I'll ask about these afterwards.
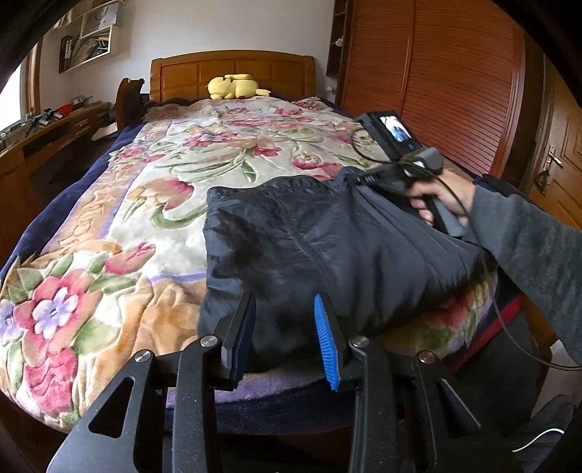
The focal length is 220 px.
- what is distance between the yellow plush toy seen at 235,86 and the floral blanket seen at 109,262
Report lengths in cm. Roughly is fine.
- 157 centimeters
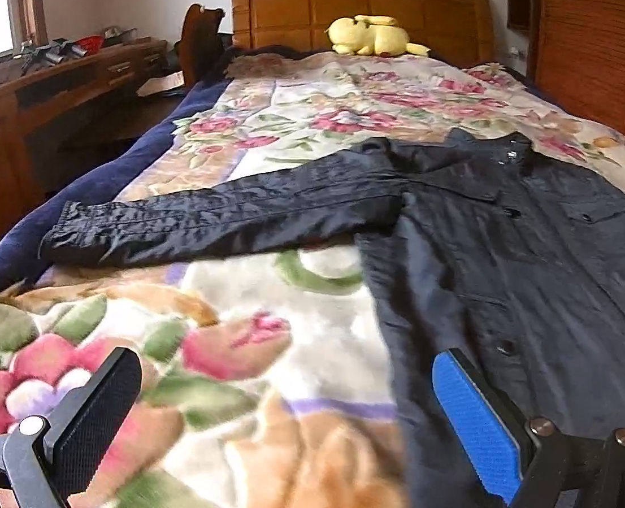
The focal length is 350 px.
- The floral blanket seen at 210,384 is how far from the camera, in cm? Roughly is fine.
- 21 centimeters
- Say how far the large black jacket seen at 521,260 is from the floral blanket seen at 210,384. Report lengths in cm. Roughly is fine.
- 30 centimeters
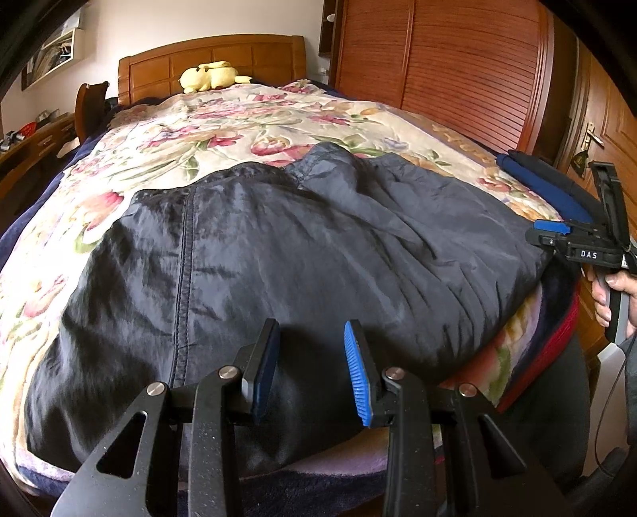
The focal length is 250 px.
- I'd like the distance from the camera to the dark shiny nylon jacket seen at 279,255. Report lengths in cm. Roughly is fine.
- 15 centimeters
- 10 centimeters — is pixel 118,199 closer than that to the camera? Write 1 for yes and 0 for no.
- 0
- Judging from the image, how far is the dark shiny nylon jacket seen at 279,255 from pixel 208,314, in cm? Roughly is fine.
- 6 centimeters
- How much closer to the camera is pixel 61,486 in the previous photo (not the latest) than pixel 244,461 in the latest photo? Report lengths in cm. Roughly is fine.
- 3 centimeters
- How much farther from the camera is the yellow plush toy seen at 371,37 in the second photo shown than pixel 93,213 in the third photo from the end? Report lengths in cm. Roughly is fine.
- 101 centimeters
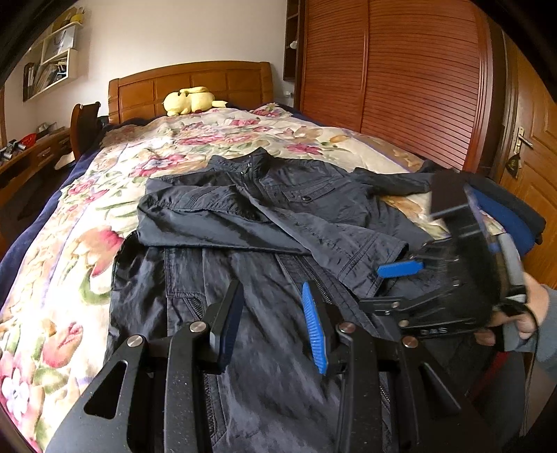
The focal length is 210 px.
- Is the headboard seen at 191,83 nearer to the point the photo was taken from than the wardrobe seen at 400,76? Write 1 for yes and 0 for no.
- 0
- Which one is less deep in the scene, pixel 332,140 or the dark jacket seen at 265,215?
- the dark jacket seen at 265,215
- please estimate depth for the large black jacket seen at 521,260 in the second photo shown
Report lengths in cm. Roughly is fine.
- 30 centimeters
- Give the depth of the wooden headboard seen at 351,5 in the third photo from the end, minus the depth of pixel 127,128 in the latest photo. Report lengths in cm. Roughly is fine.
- 36 centimeters
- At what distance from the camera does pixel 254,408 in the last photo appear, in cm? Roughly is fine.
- 13 centimeters
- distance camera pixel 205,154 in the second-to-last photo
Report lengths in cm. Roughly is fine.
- 44 centimeters
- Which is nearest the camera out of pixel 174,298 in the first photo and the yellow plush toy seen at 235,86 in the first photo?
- pixel 174,298 in the first photo
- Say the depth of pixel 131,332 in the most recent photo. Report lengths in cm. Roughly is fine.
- 18 centimeters
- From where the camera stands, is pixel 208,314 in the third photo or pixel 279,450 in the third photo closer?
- pixel 279,450 in the third photo
